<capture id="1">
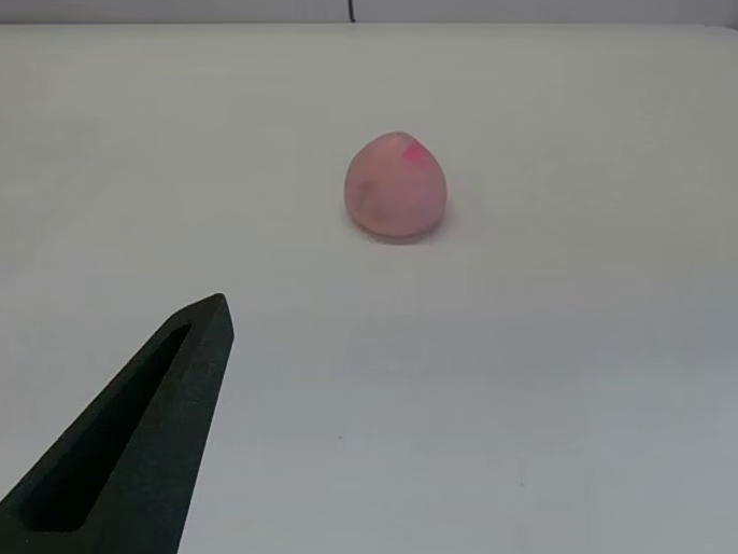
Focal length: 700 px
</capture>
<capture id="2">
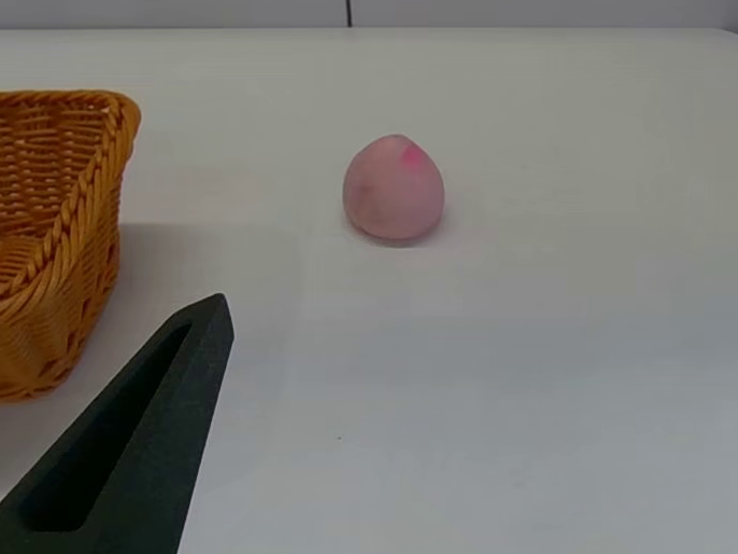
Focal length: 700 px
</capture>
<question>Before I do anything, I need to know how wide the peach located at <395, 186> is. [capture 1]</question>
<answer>0.060 m</answer>
